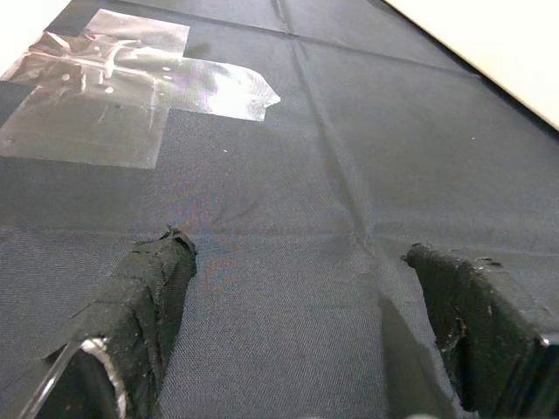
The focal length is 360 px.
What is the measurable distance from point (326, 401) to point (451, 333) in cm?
4.0

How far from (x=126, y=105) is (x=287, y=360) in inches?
5.50

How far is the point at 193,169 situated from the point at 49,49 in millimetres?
117

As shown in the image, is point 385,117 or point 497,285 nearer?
point 497,285

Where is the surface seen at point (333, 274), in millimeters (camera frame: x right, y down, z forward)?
(19, 24, 131)

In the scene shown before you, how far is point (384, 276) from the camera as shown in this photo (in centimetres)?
13.6

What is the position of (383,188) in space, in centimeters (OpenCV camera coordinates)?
(5.0, -1.0, 17.6)

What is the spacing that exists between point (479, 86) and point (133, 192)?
0.986 ft

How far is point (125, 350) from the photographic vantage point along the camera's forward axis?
0.205ft

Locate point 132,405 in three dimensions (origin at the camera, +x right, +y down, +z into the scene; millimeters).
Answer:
(-28, 37, 66)

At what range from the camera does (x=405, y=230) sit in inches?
6.21

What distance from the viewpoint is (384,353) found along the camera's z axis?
0.113 metres

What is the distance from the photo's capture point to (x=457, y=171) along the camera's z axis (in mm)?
202

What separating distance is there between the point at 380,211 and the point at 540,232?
90 mm

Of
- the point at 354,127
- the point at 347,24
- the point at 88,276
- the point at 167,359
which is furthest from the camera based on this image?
the point at 347,24

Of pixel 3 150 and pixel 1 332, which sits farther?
pixel 3 150

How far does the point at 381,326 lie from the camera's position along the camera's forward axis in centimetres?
12.0

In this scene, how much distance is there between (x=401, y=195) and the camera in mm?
174

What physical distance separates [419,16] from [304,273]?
389 mm

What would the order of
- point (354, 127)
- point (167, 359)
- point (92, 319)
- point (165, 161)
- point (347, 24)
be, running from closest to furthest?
point (92, 319), point (167, 359), point (165, 161), point (354, 127), point (347, 24)

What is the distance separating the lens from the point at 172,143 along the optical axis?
16.1 cm

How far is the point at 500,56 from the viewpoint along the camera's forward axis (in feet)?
1.079

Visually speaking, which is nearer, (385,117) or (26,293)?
(26,293)
